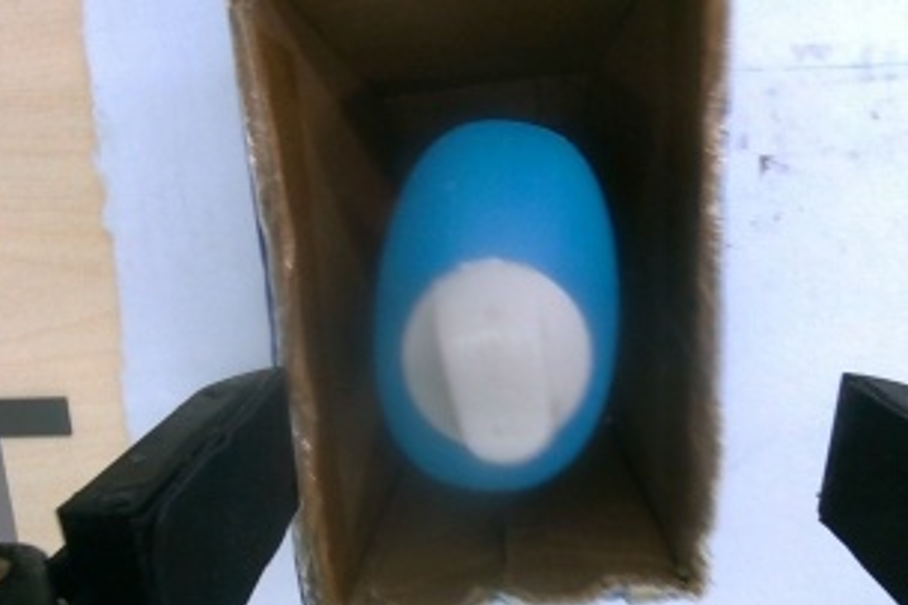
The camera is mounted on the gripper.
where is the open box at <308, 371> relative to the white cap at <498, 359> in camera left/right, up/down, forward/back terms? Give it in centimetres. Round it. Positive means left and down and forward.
+4, +0, +4
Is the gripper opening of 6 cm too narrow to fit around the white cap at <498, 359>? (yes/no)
no
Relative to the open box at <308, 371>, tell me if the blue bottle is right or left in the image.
right
